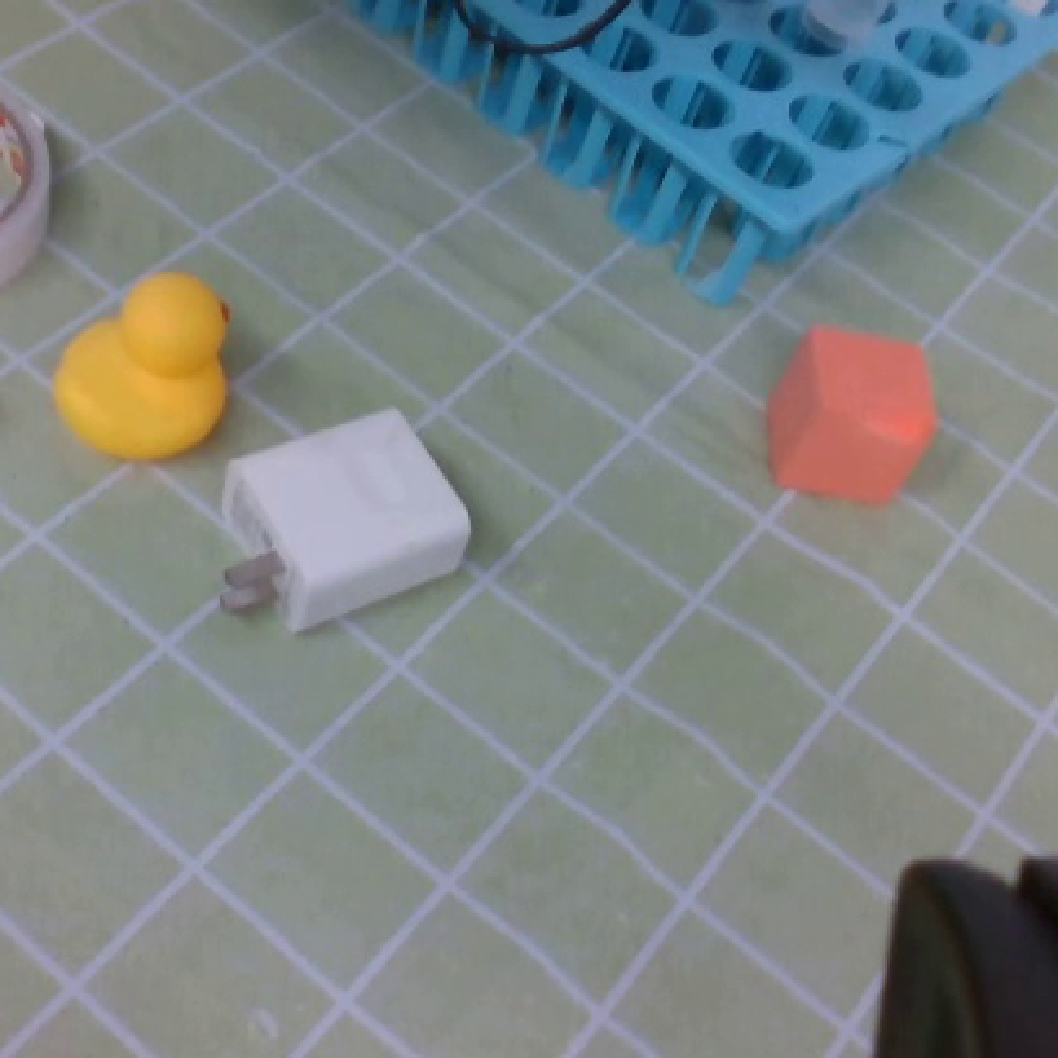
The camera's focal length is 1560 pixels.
If the charger and the duck are sorted by x with reverse=False, which ends up last, the charger or the duck?
Options: the duck | the charger
Answer: the charger
If the charger rolls and bumps the duck, does the duck get pushed right or left as the camera sees it?
Options: right | left
Answer: left
If you were aiming the camera, would you swing it left or right to put the orange block at [854, 410] dead centre?
Options: left | right
Answer: right
